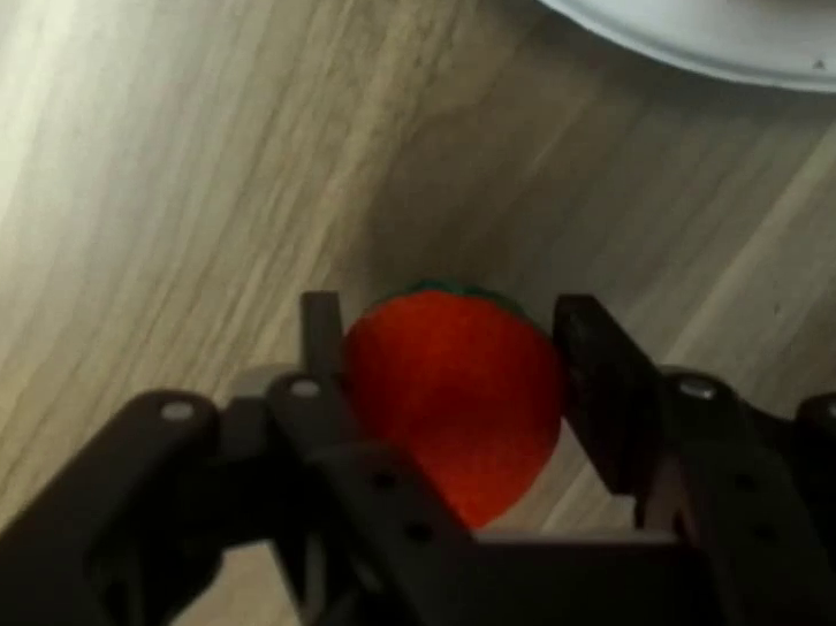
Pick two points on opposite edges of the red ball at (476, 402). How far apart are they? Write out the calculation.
Real size ≈ 4.2 cm
Endpoints: (375, 306), (543, 467)
Size in pixels = √((543 − 375)² + (467 − 306)²) = 233 px
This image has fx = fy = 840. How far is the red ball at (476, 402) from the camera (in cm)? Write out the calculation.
Depth = focal length × real size ÷ size in pixels = 840 × 4.2 ÷ 233 = 15.1 cm
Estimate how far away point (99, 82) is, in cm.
18.1
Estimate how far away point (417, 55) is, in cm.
17.4
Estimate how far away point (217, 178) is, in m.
0.19
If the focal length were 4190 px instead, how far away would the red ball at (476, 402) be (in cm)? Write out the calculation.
Depth = focal length × real size ÷ size in pixels = 4190 × 4.2 ÷ 233 = 75.5 cm
